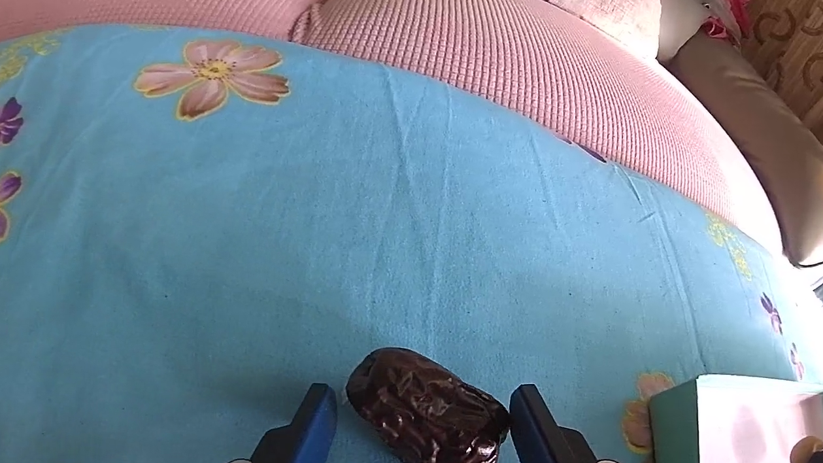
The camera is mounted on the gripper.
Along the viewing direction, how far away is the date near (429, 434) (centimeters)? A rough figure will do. 10 cm
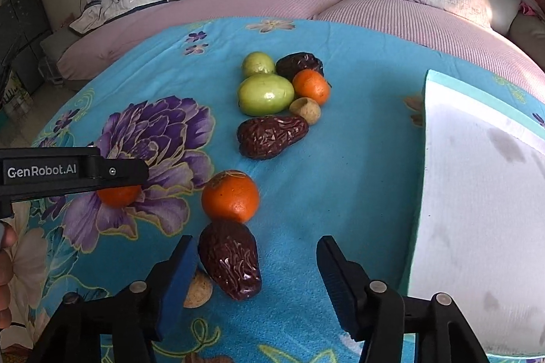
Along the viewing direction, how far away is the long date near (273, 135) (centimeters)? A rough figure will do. 16 cm
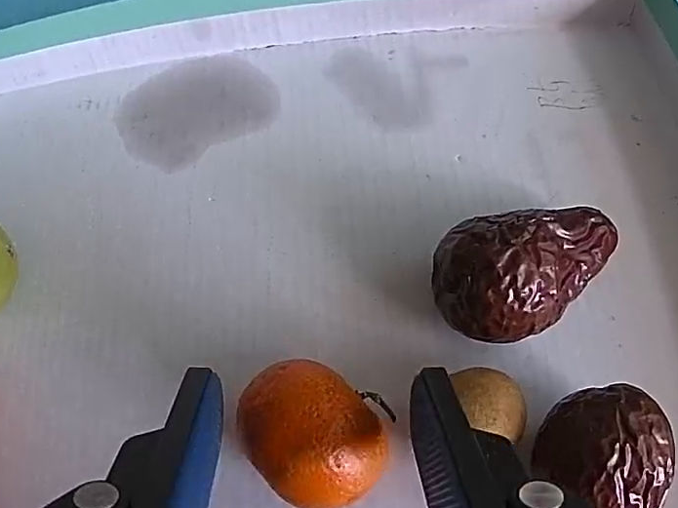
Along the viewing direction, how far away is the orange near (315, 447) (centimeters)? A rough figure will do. 12 cm
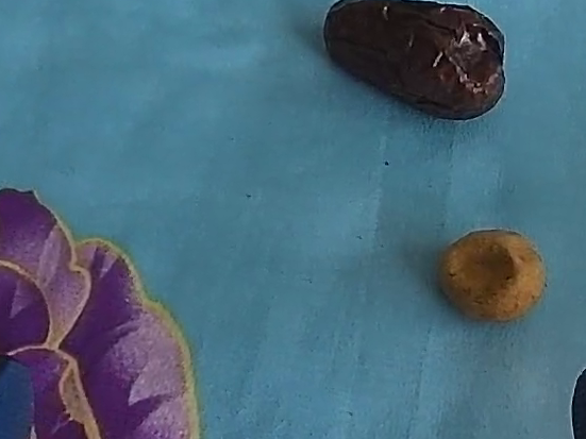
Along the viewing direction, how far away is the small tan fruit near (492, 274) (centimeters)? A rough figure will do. 15 cm
